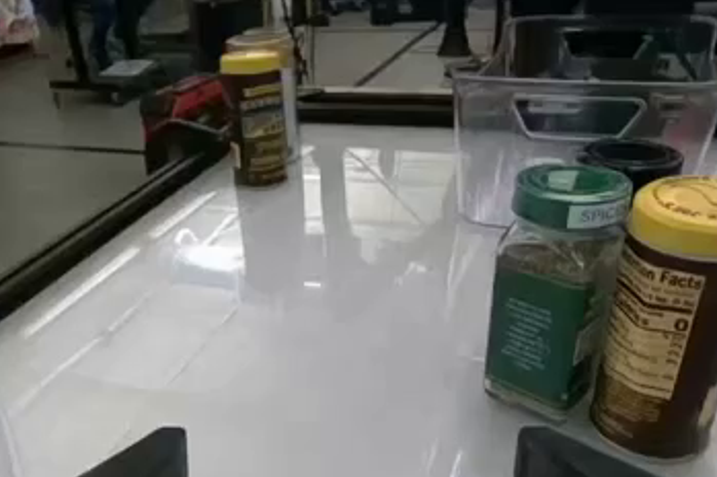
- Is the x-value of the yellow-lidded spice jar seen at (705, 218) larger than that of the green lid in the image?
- yes
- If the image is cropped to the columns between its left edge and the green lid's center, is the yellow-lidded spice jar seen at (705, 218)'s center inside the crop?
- no
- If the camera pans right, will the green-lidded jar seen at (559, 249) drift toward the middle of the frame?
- yes
